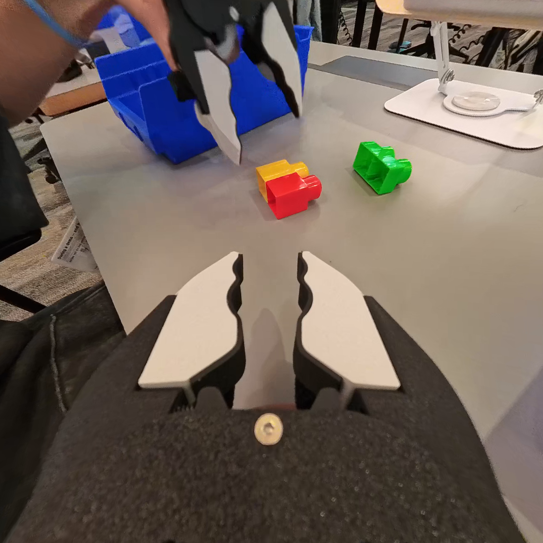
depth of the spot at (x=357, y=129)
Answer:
36.0 centimetres
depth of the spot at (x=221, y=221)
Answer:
26.9 centimetres
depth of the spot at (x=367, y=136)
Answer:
34.5 centimetres
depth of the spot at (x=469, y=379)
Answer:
15.4 centimetres
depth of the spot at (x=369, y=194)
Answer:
27.1 centimetres
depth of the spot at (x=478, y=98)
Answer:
35.3 centimetres
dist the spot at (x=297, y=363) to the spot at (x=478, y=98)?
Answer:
51.4 centimetres
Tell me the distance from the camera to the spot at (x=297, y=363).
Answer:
7.5 centimetres
